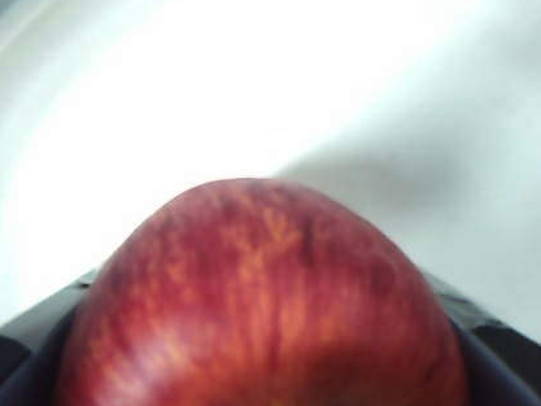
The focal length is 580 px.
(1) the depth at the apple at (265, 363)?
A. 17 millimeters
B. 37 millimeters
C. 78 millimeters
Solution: C. 78 millimeters
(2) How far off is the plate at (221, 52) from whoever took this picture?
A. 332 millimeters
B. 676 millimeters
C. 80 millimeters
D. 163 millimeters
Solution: D. 163 millimeters
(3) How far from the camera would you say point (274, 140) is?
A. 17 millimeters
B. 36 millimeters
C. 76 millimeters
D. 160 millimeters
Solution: D. 160 millimeters
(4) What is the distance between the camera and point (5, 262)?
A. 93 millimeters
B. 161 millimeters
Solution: B. 161 millimeters
